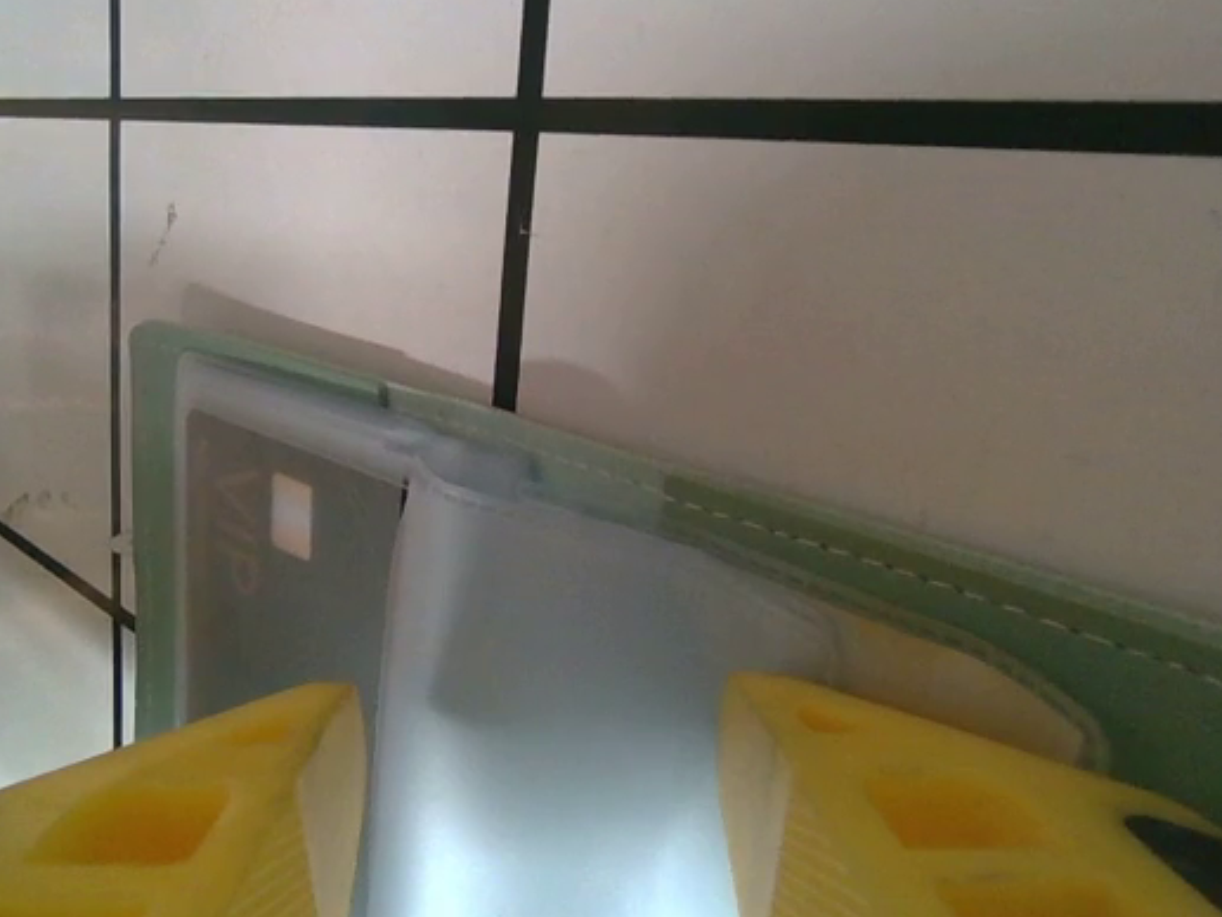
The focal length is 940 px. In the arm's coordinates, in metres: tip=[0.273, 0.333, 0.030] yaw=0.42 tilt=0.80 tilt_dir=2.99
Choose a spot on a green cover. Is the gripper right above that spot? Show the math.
Green cover: at (1178, 691)
Where the gripper would land: (610, 692)
Gap right in the picture ~ 0.051 m
Gap up in the picture ~ 0.010 m
Picture right, in the arm's axes = (cos(yaw), sin(yaw)) = (cos(0.42), sin(0.42)) = (0.913, 0.408)
Picture up, in the arm's axes = (-sin(yaw), cos(yaw)) = (-0.408, 0.913)
Move = gap right * picture right + gap up * picture up = 0.051 * (0.913, 0.408) + 0.010 * (-0.408, 0.913) = (0.042, 0.030) m
New position = tip + move = (0.273, 0.333) + (0.042, 0.030) = (0.315, 0.363) m
Distance to move = sqrt(0.042**2 + 0.030**2) = 0.052 m
Lined up (within 0.02 m)? 0.052 >= 0.02, so no
